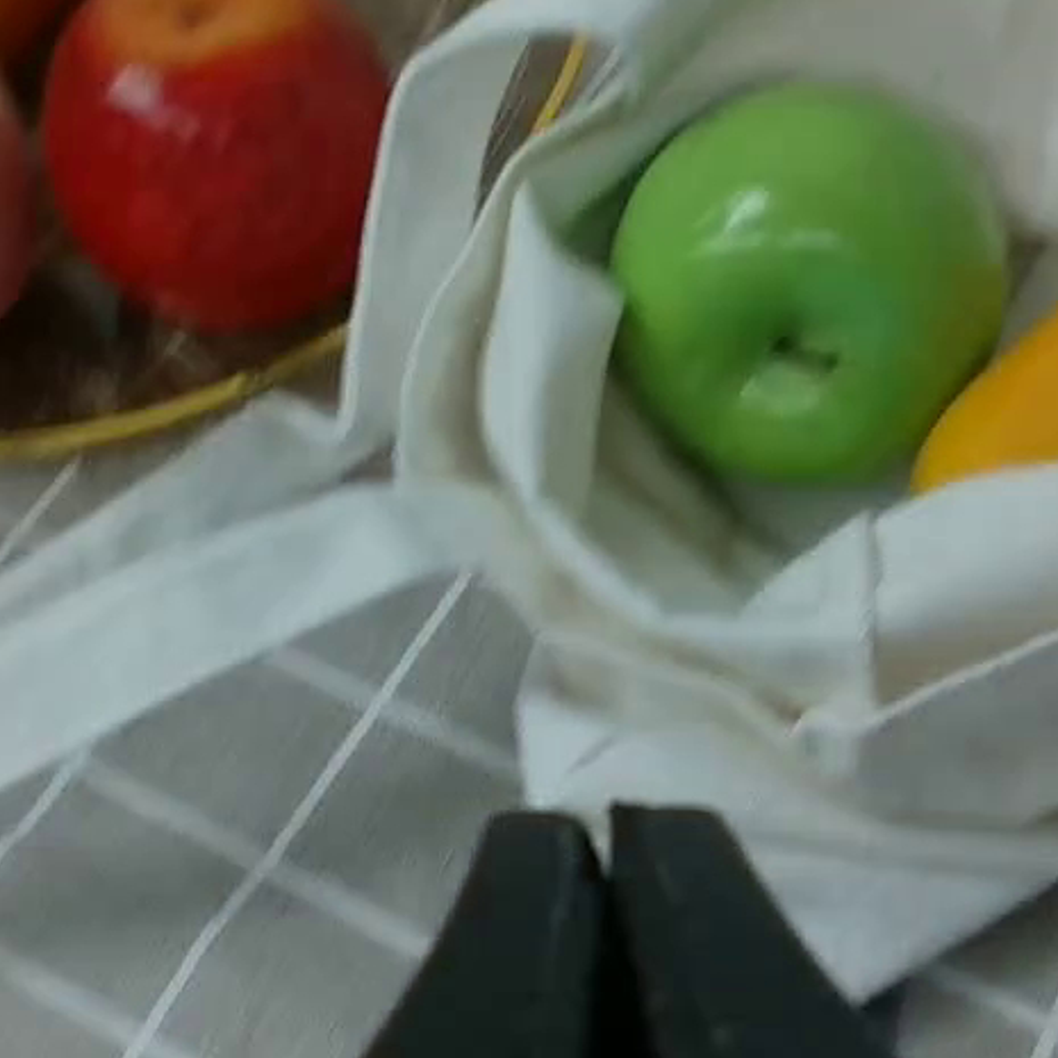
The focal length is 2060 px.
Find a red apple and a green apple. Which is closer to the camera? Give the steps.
Red apple: pixel (212, 69), depth ≈ 43.5 cm
Green apple: pixel (811, 235), depth ≈ 39.3 cm
Comparison: 39.3 < 43.5
Closer: green apple
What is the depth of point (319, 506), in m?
0.385
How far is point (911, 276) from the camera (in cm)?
39.3
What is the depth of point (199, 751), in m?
0.419
